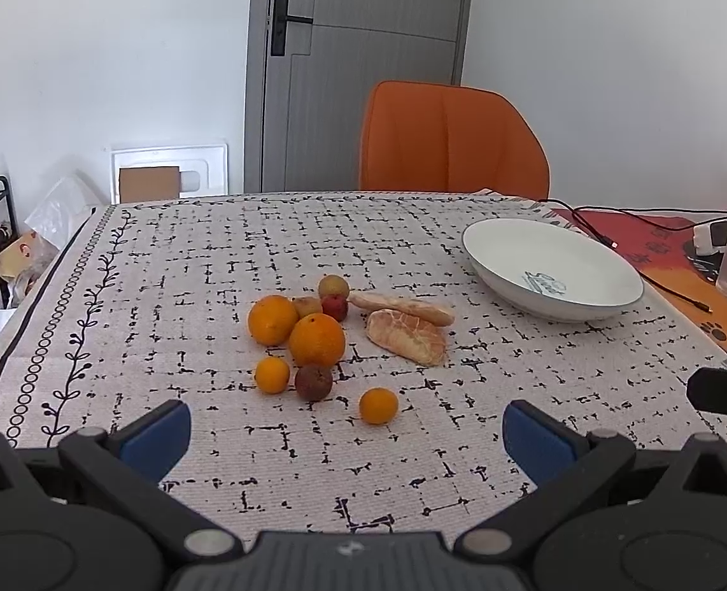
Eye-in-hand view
How do the surface at [123, 302] and the surface at [253, 505] compare, which is closer to the camera? Answer: The surface at [253, 505]
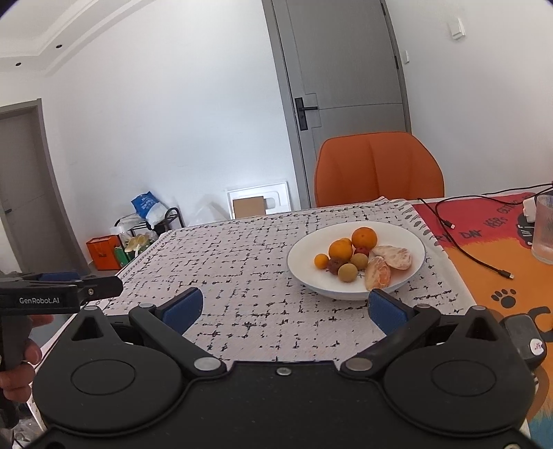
How do the surface at [381, 174] and the surface at [443, 267] compare, which is closer to the camera? Answer: The surface at [443, 267]
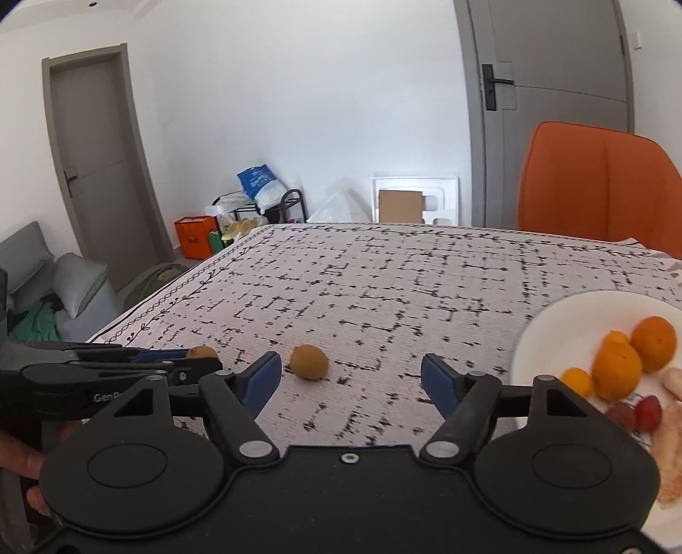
How do the surface at [244, 132] and the surface at [377, 23] compare, which is closer to the camera? Answer: The surface at [377, 23]
